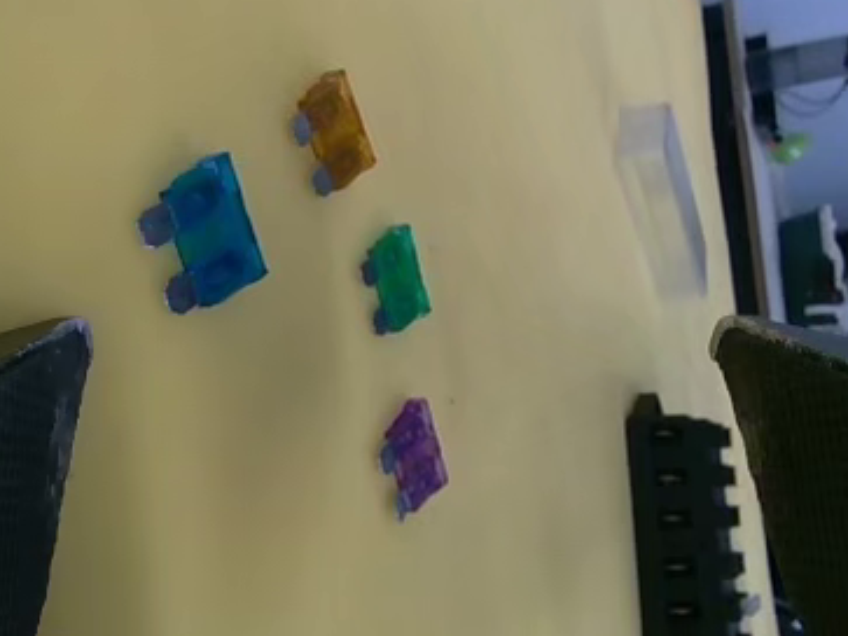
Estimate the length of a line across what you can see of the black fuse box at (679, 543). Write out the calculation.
True span ≈ 3.3 cm
Opposite edges: (636, 547), (732, 539)
Span in the image = √((732 − 636)² + (547 − 539)²) = 96 px
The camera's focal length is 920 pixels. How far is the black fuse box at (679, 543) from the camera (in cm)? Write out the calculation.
Depth = focal length × true span / span in the image = 920 × 3.3 / 96 = 31.6 cm
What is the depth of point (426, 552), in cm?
17.6
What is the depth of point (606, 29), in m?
0.396
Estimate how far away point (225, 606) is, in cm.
12.1
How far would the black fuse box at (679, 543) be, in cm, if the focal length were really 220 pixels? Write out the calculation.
Depth = focal length × true span / span in the image = 220 × 3.3 / 96 = 7.6 cm
